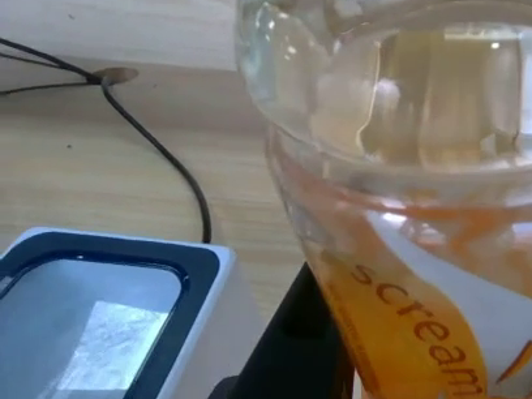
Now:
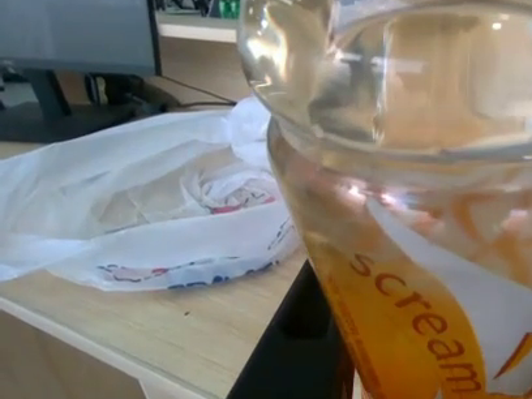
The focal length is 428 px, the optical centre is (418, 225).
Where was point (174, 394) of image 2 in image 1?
out of view
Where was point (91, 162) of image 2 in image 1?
out of view
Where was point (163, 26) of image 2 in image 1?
out of view
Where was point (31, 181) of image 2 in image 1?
out of view
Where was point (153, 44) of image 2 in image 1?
out of view
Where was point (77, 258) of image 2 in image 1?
out of view
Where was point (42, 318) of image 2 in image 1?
out of view
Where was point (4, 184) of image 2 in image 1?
out of view
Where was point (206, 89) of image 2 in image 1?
out of view
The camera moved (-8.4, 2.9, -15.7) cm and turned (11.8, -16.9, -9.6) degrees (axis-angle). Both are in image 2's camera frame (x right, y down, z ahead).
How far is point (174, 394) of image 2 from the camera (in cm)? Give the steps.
Same point in image 1: out of view, so can't triangulate
Depth by eye ~ 31.1 cm
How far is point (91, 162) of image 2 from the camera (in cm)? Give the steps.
Same point in image 1: out of view, so can't triangulate
Depth by eye ~ 46.9 cm
